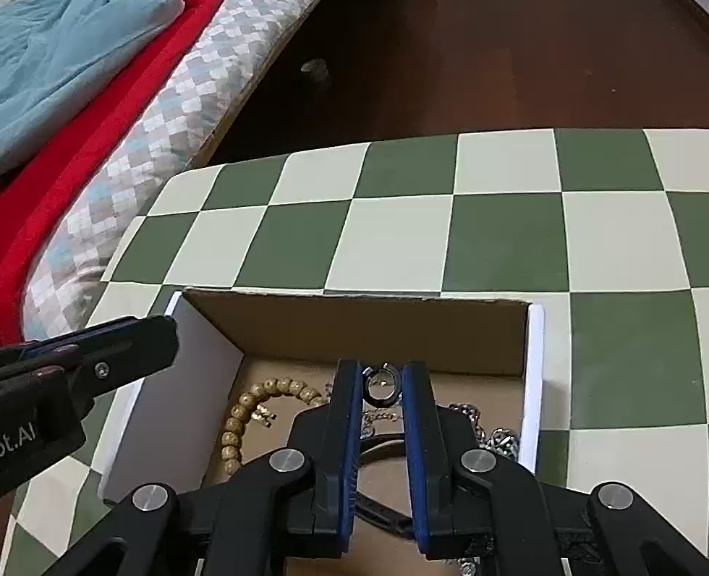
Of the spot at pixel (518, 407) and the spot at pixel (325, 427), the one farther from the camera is the spot at pixel (518, 407).
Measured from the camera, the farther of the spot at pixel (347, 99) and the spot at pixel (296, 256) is the spot at pixel (347, 99).
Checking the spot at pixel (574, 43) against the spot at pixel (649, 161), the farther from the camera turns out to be the spot at pixel (574, 43).
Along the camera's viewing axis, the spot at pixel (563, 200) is 10.3 in out.
